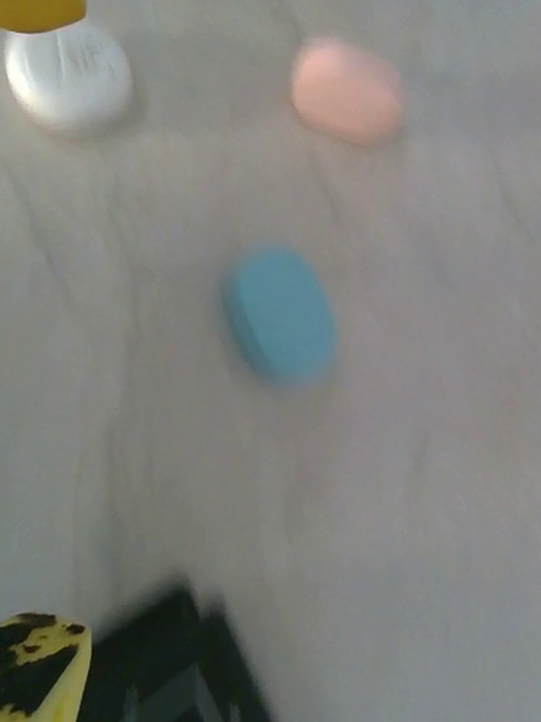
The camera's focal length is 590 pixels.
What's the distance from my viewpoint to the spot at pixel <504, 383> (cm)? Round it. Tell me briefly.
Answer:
Its depth is about 34 centimeters.
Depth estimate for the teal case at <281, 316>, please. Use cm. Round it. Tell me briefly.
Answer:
The teal case at <281, 316> sits about 25 centimeters away.
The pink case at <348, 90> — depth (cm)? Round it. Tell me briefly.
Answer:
27 centimeters from the camera.
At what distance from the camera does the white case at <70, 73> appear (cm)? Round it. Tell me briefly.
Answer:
Depth: 24 centimeters.
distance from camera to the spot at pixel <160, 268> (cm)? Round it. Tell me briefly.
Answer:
I'd say 25 centimeters.
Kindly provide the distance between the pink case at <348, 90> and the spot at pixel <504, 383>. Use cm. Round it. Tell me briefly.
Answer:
~18 centimeters
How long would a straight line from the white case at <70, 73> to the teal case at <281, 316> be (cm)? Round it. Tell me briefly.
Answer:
About 14 centimeters, straight-line.
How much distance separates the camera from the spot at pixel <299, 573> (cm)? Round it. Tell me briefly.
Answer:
26 centimeters.
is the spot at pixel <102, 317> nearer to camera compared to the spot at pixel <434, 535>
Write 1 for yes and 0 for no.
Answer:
1
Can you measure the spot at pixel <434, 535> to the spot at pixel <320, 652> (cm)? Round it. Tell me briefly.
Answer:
About 8 centimeters.
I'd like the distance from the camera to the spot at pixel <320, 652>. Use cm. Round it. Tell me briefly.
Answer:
Approximately 26 centimeters.
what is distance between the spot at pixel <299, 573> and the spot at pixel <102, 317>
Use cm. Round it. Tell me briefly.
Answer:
14 centimeters
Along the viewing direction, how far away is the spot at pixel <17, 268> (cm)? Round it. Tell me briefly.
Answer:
Looks like 23 centimeters.
